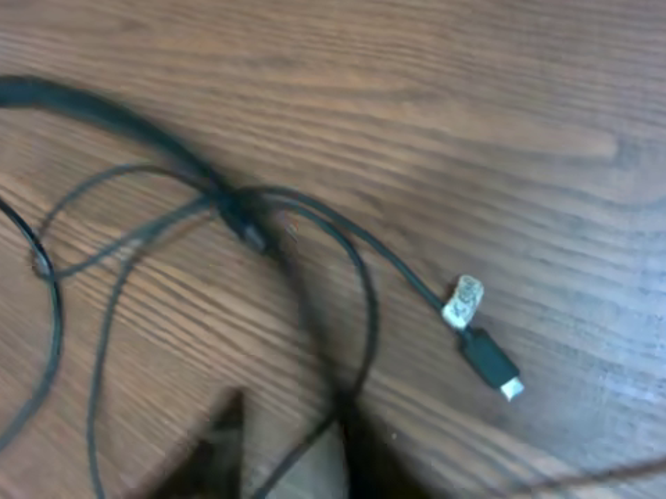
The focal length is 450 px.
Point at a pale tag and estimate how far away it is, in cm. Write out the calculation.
Pixel: (462, 300)
Endpoints: (451, 324), (474, 278)
Span in the image = √((474 − 451)² + (324 − 278)²) = 51 px
Physical span ≈ 2.2 cm
Depth = focal length × physical span ÷ span in the image = 450 × 2.2 ÷ 51 = 19.4 cm
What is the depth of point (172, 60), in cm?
25.6
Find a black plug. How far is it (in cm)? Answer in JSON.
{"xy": [491, 368], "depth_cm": 17.2}
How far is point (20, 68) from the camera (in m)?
0.303
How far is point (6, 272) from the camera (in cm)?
28.6
